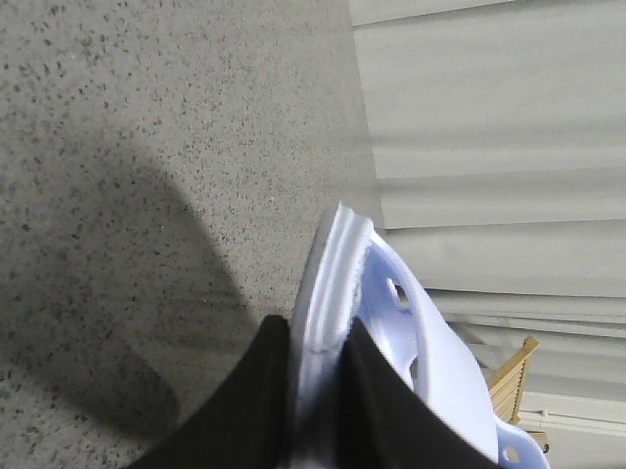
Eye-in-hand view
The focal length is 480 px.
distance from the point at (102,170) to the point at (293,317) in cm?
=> 11.9 cm.
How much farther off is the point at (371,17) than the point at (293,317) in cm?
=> 45.8 cm.
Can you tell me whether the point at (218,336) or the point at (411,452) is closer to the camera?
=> The point at (411,452).
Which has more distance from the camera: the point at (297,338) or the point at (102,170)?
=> The point at (102,170).
